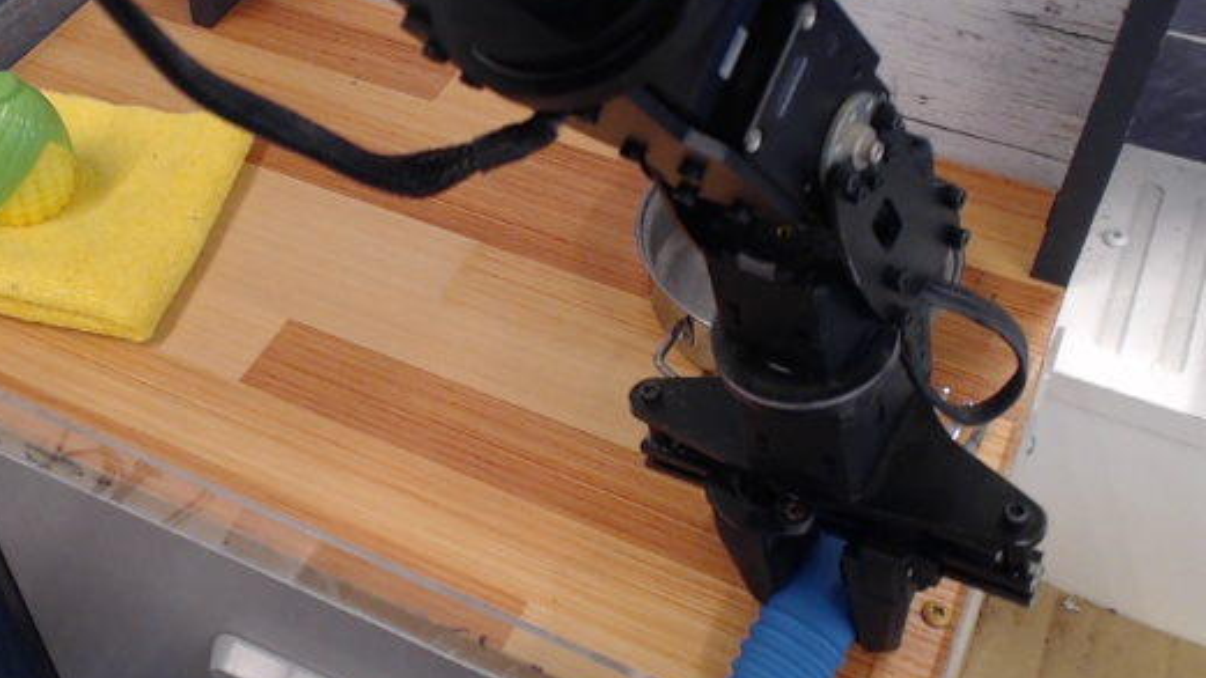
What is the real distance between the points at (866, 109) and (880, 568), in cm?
13.0
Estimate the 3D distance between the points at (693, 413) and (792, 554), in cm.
5.7
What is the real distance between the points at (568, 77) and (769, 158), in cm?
5.2
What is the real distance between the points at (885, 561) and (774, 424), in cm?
4.6
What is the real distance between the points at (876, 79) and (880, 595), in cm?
14.6
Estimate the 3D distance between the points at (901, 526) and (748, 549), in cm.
4.6
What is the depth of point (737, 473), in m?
0.356
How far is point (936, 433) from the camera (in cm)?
33.3
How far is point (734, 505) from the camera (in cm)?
35.3
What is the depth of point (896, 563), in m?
0.329
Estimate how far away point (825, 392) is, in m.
0.294
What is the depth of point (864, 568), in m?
0.336
